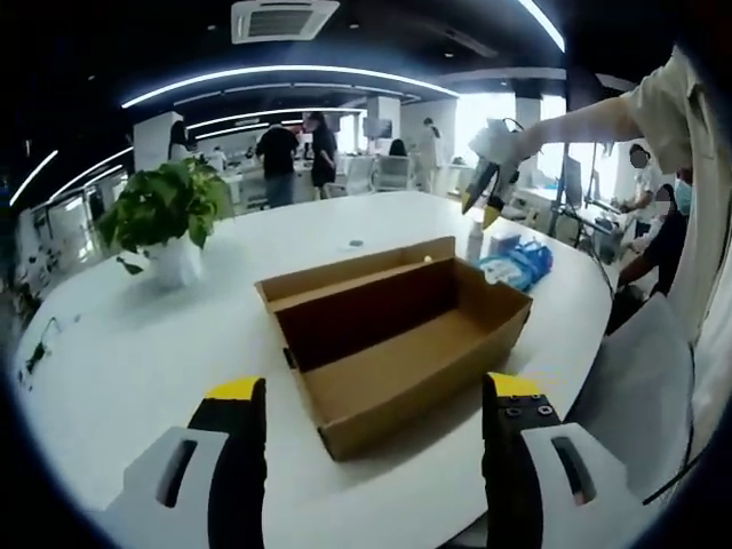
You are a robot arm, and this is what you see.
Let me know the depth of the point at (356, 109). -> About 5.44 m
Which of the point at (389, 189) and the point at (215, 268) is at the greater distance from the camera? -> The point at (389, 189)
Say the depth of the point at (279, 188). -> About 2.62 m
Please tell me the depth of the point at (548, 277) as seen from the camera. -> About 0.50 m
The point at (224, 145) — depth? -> About 4.64 m
